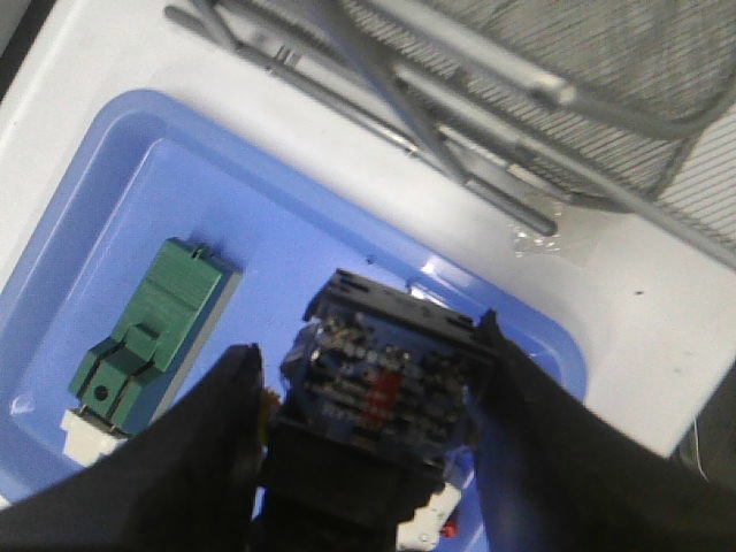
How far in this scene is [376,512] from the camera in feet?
0.339

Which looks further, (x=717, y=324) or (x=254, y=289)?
(x=254, y=289)

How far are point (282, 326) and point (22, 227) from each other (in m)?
0.197

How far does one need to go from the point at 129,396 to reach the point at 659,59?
0.979 ft

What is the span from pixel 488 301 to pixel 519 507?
0.212 metres

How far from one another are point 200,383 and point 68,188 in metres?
0.297

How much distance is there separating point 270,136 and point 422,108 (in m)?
0.148

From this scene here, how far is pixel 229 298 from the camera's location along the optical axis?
0.354 m

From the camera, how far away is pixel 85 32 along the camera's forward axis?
1.268 ft

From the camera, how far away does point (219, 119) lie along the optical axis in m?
0.366

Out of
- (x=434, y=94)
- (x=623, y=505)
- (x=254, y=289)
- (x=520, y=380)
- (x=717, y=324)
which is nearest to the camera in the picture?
(x=623, y=505)

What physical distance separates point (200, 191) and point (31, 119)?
5.40 inches

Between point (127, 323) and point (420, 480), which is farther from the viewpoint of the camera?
point (127, 323)

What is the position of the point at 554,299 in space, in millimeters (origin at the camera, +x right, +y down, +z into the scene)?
(106, 28, 324)

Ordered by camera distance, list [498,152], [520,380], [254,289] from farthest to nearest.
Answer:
[254,289] > [498,152] > [520,380]

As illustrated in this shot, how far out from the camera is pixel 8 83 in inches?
15.63

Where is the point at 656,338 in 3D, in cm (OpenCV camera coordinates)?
(15.7, 4.8, 31.1)

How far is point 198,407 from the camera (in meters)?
0.091

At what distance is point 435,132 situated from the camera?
0.838 ft

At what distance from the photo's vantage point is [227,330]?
355 mm

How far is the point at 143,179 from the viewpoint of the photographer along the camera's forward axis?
1.214 feet

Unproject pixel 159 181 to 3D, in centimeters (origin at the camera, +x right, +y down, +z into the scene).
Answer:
(-13.6, -4.5, 36.8)

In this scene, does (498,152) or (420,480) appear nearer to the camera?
(420,480)
